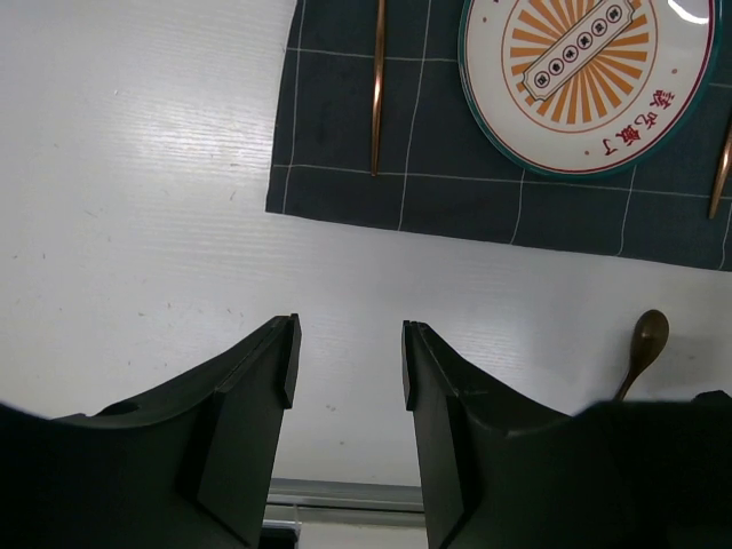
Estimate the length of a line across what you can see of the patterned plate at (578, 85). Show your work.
Actual span ≈ 18.9 cm
Edges: (463, 88), (699, 88)
Span in pixels = 699 − 463 = 236 px
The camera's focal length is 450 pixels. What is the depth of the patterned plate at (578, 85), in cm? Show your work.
Distance from the camera = focal length × actual span ÷ span in pixels = 450 × 18.9 ÷ 236 = 36.0 cm
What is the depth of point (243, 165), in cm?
36.2
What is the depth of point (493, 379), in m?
0.094
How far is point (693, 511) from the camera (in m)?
0.029
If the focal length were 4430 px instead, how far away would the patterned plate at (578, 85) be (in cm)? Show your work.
Distance from the camera = focal length × actual span ÷ span in pixels = 4430 × 18.9 ÷ 236 = 354.8 cm
